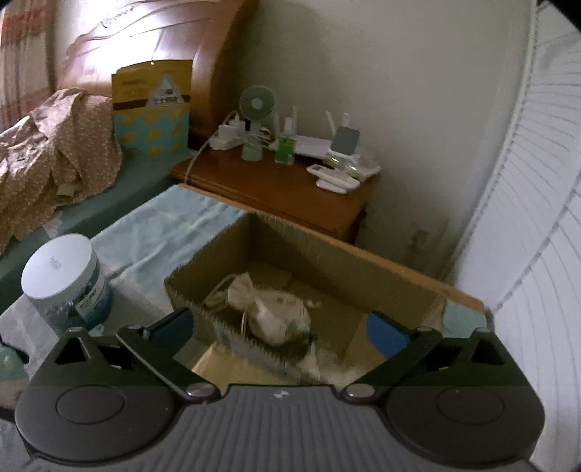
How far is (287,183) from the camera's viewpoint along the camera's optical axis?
63.3cm

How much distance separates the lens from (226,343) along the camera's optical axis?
193mm

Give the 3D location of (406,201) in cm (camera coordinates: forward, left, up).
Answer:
(80.3, -40.5, 15.5)

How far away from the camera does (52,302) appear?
0.180 metres

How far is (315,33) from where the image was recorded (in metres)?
0.634

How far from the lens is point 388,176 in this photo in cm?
78.8

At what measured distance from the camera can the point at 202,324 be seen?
20.8 centimetres

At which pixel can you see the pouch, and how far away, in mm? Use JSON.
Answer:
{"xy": [272, 312], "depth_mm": 240}

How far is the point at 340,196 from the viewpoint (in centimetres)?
61.4

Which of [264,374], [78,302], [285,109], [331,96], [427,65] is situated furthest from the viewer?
[285,109]

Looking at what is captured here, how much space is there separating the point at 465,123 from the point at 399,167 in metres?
0.259

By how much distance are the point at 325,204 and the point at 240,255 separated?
330 mm

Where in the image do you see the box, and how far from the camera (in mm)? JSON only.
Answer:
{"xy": [327, 261], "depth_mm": 277}

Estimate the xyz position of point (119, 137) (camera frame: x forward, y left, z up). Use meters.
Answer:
(0.662, 0.490, 0.341)

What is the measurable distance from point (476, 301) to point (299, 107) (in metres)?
0.763

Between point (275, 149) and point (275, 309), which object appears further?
point (275, 149)

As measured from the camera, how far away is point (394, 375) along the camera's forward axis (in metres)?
0.060

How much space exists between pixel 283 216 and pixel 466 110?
611mm

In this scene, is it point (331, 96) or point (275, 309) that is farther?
point (331, 96)
